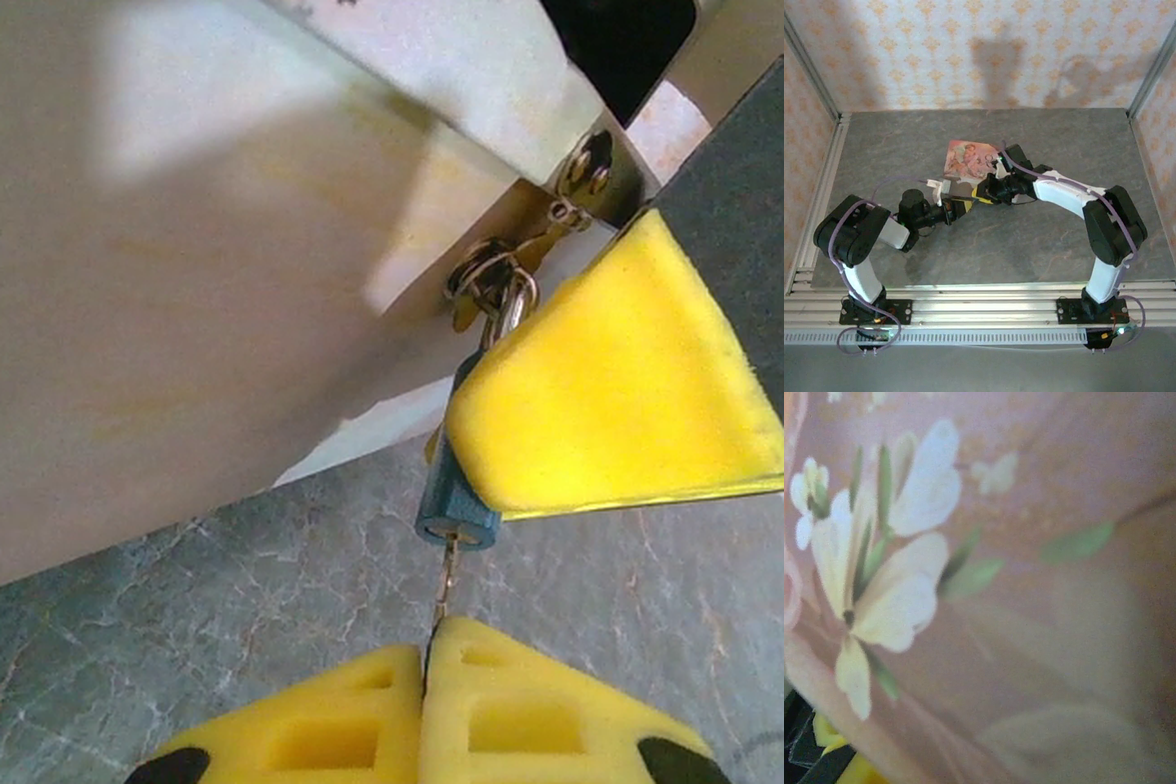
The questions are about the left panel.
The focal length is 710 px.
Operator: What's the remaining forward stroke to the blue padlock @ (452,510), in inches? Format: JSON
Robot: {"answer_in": 0.5}
